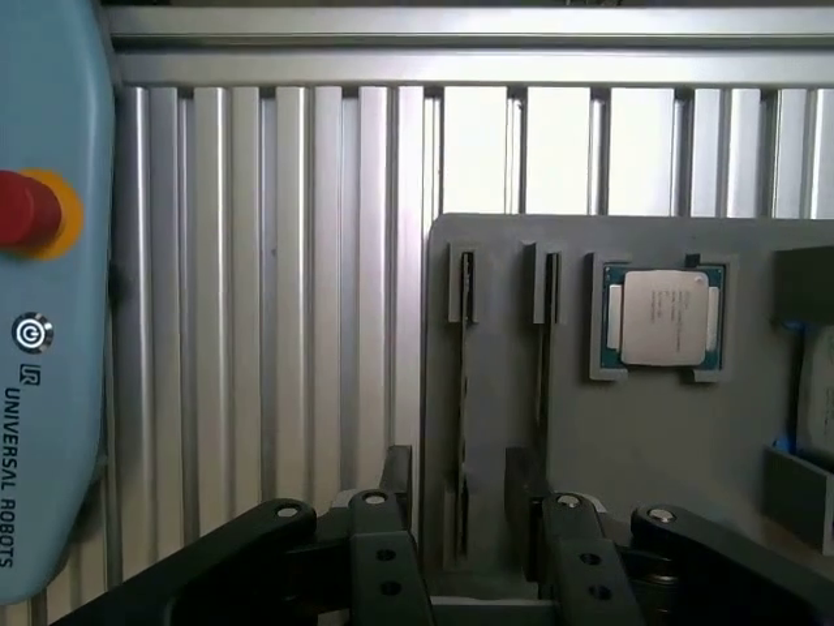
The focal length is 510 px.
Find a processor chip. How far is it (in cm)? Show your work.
Pixel: (665, 333)
Endpoints: (664, 270), (664, 365)
Apparent span = 365 - 270 = 95 px
Physical span: about 4.2 cm
Distance from the camera = focal length * physical span / apparent span = 510 * 4.2 / 95 = 22.5 cm
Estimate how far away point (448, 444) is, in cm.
24.7
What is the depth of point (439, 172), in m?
0.25
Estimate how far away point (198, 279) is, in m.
0.25
